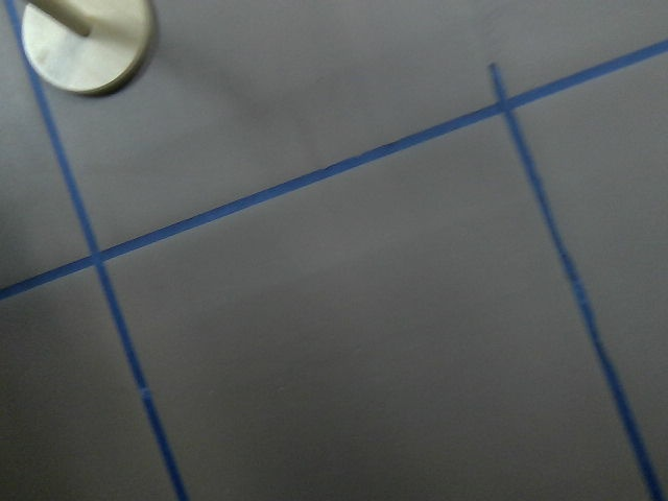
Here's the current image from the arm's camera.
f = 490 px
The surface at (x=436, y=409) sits 42.5 centimeters from the camera.
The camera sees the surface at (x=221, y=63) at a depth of 44.6 centimeters.
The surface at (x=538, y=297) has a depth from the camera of 41.5 centimeters.
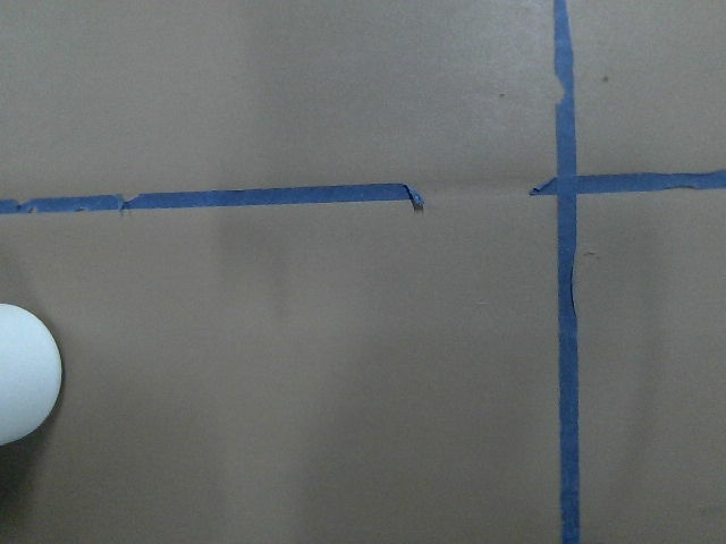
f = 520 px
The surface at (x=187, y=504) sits 31.8 centimeters from the camera.
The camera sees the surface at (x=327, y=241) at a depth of 30.9 centimeters.
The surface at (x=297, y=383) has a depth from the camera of 30.9 centimeters.
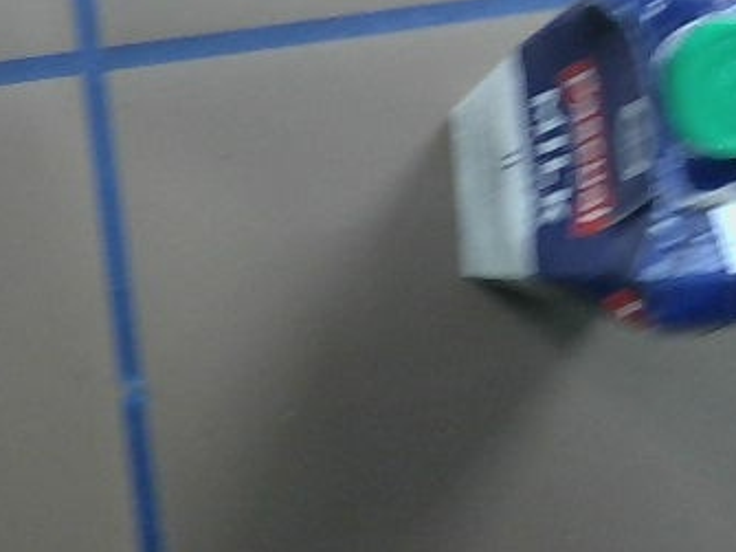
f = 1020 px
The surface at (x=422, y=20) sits 42.0 centimeters from the camera.
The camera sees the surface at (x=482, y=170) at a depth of 37.4 centimeters.
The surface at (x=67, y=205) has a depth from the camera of 41.2 centimeters.
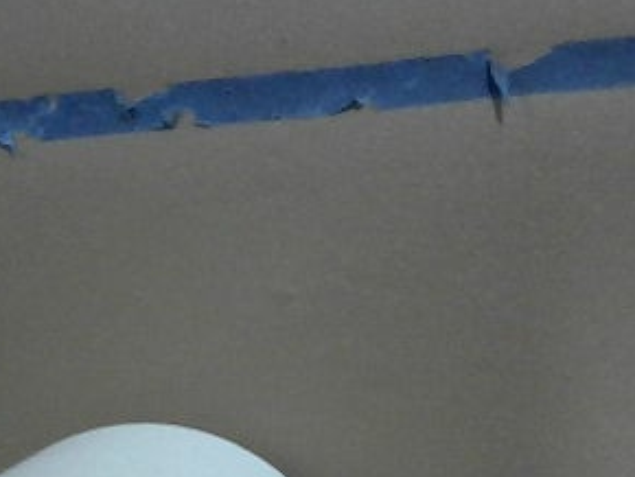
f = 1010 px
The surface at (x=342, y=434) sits 21.1 centimeters from the camera.
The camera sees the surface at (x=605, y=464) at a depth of 20.6 centimeters.
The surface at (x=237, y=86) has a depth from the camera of 21.2 centimeters.
